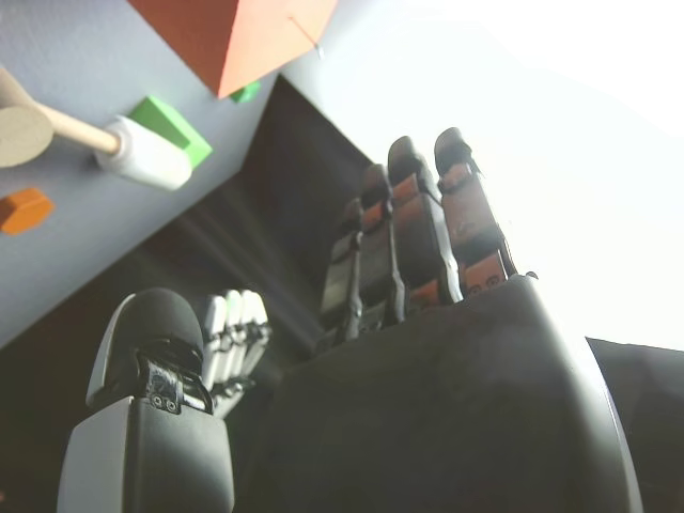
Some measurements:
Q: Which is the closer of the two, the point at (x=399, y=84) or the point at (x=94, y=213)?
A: point at (x=94, y=213)
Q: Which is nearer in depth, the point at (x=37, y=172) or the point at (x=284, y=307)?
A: point at (x=37, y=172)
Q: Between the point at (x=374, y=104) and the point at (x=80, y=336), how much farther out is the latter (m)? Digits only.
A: 0.104
